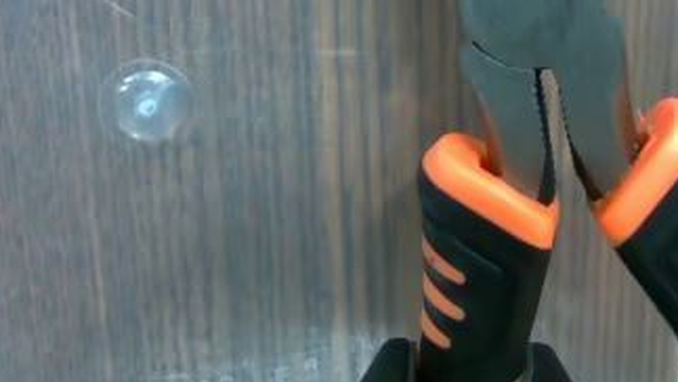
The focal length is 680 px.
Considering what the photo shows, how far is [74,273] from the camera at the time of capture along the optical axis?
10.2 centimetres

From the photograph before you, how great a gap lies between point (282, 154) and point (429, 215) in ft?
0.102

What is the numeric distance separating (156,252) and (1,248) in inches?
0.75

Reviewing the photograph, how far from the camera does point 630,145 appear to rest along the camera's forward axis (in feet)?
0.235

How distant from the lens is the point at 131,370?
0.348 ft

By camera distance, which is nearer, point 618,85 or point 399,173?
point 618,85

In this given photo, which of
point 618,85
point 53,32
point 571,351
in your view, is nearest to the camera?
point 618,85

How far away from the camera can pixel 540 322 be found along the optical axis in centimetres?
11.1

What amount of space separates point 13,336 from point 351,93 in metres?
0.056

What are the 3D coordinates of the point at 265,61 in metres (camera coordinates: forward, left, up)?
(0.096, 0.010, 0.018)

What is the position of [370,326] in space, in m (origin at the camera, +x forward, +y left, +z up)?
(0.108, -0.005, -0.021)

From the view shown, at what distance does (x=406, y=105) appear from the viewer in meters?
0.099

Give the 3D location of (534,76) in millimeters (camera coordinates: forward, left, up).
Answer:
(70, -21, 12)

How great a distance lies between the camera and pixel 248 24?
9.4 centimetres

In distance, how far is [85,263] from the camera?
0.101 meters

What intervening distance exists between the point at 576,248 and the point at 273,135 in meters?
0.051

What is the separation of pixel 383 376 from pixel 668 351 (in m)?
0.063

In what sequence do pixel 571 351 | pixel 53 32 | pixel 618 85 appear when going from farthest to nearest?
pixel 571 351
pixel 53 32
pixel 618 85

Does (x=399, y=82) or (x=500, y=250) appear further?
(x=399, y=82)

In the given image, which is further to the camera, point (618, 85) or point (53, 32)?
point (53, 32)

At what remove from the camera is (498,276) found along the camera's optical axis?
0.073m

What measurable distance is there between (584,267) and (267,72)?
0.195 ft

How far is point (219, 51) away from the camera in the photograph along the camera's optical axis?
9.5 cm
